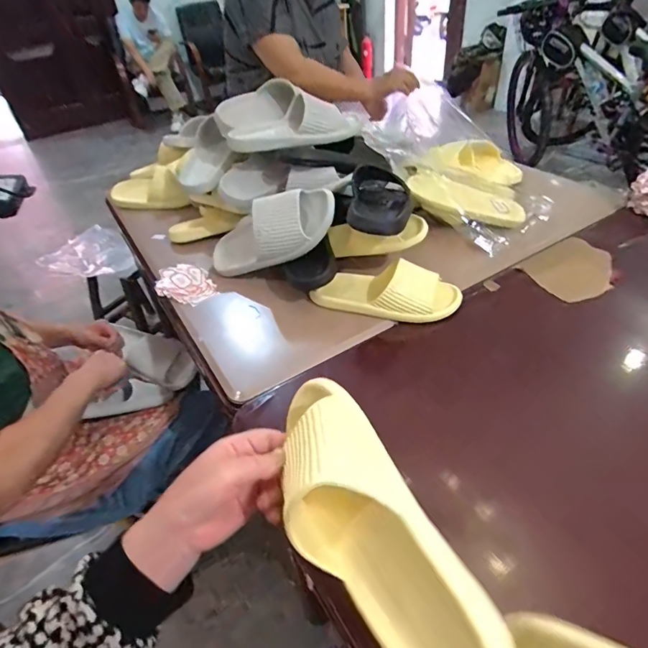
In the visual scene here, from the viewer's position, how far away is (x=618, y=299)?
718 millimetres

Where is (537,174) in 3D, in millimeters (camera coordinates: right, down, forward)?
(566, -396, 1142)

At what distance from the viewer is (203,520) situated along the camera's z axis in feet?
1.118

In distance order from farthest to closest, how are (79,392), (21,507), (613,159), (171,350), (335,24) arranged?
1. (613,159)
2. (335,24)
3. (171,350)
4. (21,507)
5. (79,392)

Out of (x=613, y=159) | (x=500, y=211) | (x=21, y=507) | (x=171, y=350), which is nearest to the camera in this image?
(x=21, y=507)

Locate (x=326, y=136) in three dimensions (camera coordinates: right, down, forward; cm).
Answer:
(0.5, -37.5, 86.3)

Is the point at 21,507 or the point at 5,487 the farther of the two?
the point at 21,507

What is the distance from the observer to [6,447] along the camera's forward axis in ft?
1.797

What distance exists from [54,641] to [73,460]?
21.19 inches

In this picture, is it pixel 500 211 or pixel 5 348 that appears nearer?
pixel 5 348

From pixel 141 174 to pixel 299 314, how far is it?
74.2 cm

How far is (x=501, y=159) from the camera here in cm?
111.7

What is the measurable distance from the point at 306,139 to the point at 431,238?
0.347m

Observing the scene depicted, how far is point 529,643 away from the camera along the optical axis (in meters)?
0.307

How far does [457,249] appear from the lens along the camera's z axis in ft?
3.028

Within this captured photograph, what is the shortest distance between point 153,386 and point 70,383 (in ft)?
0.864

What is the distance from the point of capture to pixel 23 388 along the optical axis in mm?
736

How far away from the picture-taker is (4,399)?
2.300 ft

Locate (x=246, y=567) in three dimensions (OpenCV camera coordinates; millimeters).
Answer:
(-209, 653, 1156)

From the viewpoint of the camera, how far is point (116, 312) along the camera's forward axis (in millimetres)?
1831

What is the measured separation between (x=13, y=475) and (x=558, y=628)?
61.0 cm

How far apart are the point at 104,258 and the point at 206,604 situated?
1.189m

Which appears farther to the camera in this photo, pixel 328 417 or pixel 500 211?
pixel 500 211
